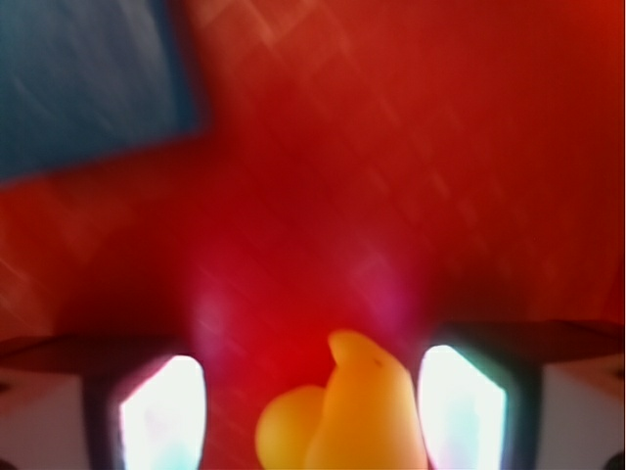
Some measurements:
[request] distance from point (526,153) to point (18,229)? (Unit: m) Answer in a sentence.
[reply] The actual distance between point (526,153) and point (18,229) is close to 0.111 metres.
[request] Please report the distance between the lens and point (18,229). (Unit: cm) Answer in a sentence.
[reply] The camera is separated from point (18,229) by 6.2 centimetres.
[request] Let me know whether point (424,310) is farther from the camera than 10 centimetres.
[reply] no
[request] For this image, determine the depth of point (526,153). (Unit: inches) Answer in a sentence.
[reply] From the viewpoint of this photo, point (526,153) is 2.7 inches away.
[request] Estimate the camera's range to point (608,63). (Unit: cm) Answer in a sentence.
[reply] The range from the camera to point (608,63) is 6.7 centimetres.
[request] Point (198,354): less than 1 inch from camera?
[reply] no
